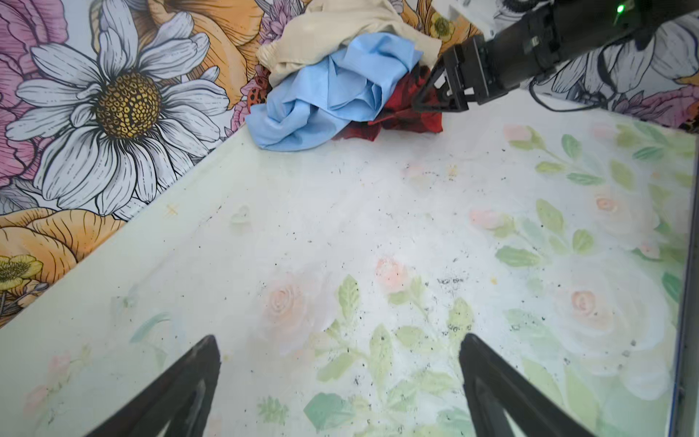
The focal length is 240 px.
In camera coordinates, the spot at (66,360) has a depth of 0.326 metres.
In camera coordinates, the spot at (184,24) has a depth of 0.399 metres.
The spot at (200,74) is at a depth of 0.450 metres.
Of the pair the spot at (283,178) and the spot at (532,56), the one farther out is the spot at (283,178).
The spot at (236,139) has a depth from the camera of 0.514 metres.
The camera is separated from the spot at (227,37) by 0.457 metres.
